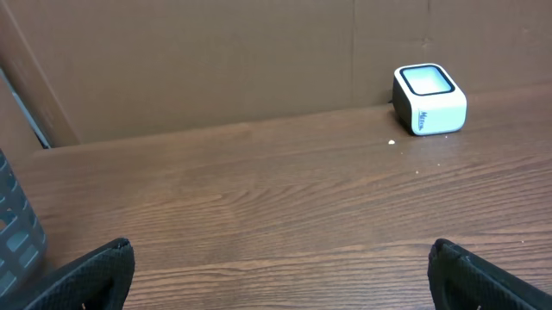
For alignment with the grey plastic lattice basket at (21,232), the direction of travel is left.
In the gripper's forward direction, the gap from the tips to the grey plastic lattice basket measures 0.141 metres.
